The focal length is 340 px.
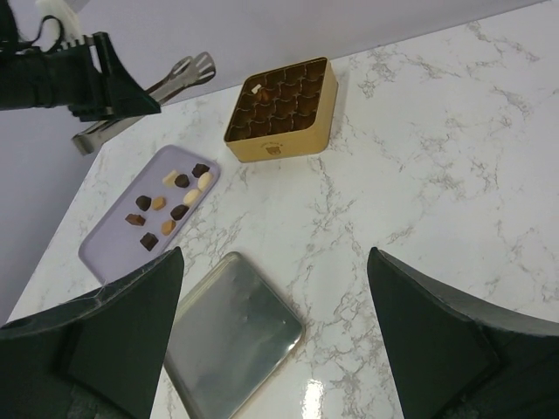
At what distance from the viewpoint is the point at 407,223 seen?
17.50 inches

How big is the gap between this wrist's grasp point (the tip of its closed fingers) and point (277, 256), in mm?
359

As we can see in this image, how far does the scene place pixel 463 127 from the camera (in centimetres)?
48.2

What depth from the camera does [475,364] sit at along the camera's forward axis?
0.068 m

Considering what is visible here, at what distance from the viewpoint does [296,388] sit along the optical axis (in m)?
0.399

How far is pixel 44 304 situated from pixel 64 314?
0.762 metres

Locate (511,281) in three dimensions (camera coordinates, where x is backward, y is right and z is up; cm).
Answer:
(-36.0, 24.9, -7.6)

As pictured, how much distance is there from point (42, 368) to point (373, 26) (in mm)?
726

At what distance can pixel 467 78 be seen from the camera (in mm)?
524

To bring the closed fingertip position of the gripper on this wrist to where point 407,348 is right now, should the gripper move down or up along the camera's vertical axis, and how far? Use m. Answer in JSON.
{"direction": "down", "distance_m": 0.022}

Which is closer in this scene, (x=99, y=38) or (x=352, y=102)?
(x=99, y=38)

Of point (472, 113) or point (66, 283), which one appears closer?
point (472, 113)

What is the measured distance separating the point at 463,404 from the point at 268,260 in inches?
17.28

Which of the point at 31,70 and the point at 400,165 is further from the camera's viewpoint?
the point at 400,165

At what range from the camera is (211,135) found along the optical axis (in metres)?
0.739

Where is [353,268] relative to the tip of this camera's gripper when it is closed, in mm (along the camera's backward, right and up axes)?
(-296, 100, -55)

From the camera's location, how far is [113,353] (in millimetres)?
87

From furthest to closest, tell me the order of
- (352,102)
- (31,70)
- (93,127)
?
(352,102) > (93,127) > (31,70)

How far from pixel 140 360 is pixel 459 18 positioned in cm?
72.1

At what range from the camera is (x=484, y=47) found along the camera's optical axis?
54.1 centimetres

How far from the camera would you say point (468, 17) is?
0.589 metres

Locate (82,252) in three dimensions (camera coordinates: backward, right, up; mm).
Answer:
(-709, -409, -89)

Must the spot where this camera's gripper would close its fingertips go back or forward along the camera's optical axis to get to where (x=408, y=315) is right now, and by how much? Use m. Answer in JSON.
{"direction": "back", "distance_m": 0.046}

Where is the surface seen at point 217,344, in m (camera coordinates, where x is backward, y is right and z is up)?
(-0.471, -0.084, -0.186)

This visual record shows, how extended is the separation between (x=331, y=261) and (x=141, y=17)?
649 mm

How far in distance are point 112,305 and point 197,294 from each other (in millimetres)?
462

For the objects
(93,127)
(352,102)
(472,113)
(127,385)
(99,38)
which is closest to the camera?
(127,385)
